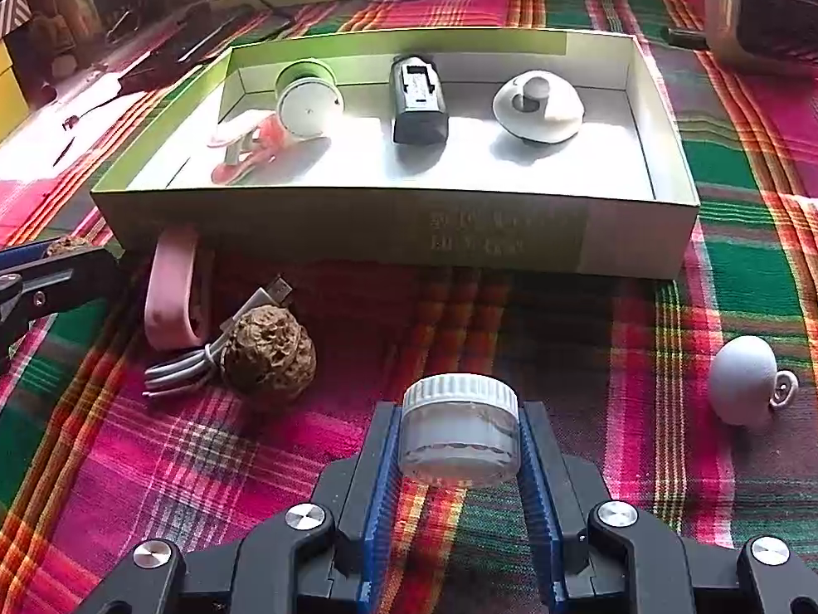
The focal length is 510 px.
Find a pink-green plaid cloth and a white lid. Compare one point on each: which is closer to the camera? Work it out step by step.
Pink-green plaid cloth: at (63, 459), depth ≈ 13.8 cm
White lid: at (440, 387), depth ≈ 11.1 cm
Comparison: 11.1 < 13.8
Answer: white lid
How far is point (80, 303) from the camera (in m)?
0.146
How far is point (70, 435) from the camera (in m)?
0.144
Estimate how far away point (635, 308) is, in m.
0.167
